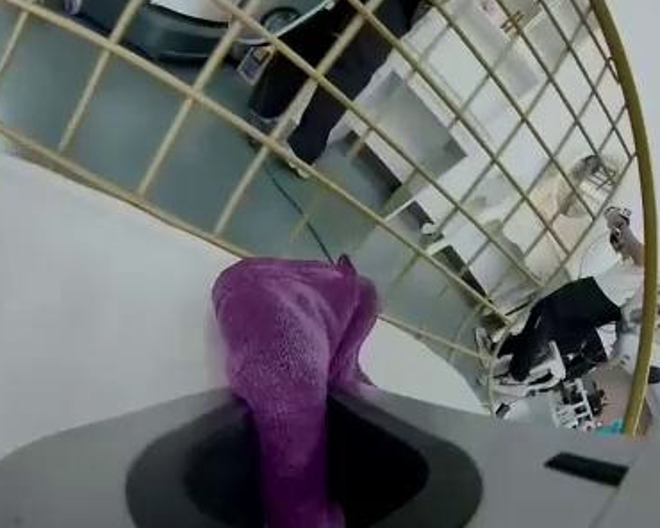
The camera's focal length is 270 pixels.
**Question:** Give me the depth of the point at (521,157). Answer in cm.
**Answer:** 163

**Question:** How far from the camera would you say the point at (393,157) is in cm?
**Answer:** 202

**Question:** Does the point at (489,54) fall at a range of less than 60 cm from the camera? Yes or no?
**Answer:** no

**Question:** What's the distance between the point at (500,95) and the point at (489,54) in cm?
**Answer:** 28

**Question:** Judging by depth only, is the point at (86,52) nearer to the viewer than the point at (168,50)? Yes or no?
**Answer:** yes

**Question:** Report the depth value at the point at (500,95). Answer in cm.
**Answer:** 147

